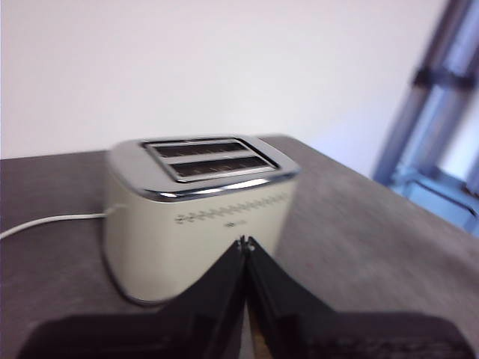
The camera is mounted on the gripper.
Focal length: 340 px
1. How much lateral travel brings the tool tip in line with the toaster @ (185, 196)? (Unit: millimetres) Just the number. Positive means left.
65
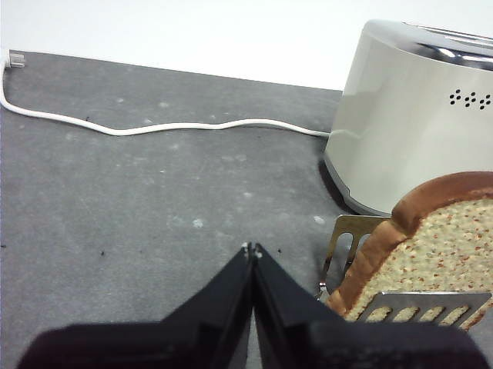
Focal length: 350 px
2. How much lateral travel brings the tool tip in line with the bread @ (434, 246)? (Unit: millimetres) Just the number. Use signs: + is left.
-92
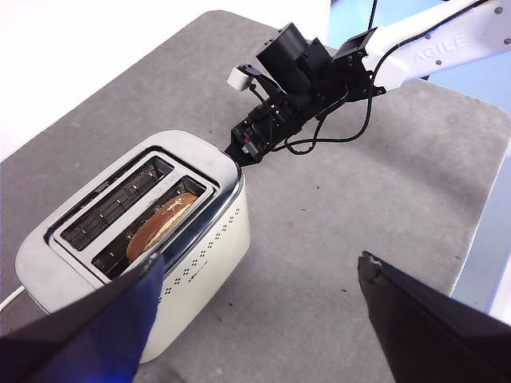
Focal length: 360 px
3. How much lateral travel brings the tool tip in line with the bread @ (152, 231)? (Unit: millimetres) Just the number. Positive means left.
118
